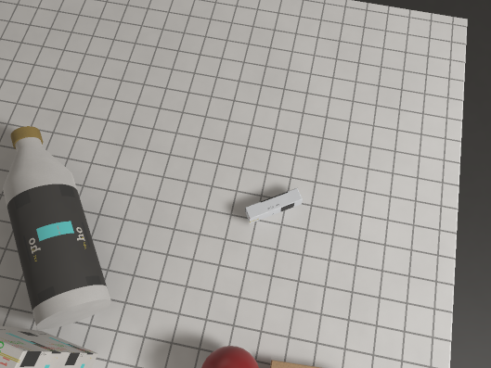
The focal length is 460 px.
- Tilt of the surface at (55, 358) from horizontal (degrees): 90°
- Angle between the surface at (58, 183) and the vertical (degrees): 41°
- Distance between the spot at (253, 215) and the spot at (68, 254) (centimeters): 18.8 cm
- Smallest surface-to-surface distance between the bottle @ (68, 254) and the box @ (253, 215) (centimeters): 15.9 cm
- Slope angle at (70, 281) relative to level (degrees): 23°
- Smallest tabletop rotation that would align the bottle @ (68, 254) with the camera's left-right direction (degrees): 68°
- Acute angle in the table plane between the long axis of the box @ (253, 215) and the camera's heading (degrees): 73°
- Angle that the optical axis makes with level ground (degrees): 69°
